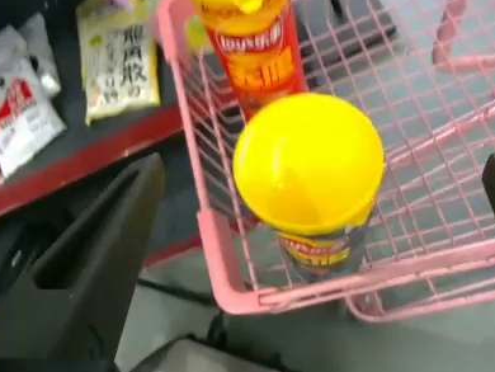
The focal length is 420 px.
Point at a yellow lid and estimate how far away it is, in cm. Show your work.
Pixel: (309, 150)
Opposite edges: (237, 145), (380, 181)
Apparent size = sqrt((380 - 237)^2 + (181 - 145)^2) = 147 px
Real size ≈ 6.7 cm
Depth = focal length * real size / apparent size = 420 * 6.7 / 147 = 19.1 cm
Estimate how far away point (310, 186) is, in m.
0.176
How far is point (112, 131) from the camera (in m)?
0.657
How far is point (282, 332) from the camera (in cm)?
100.4
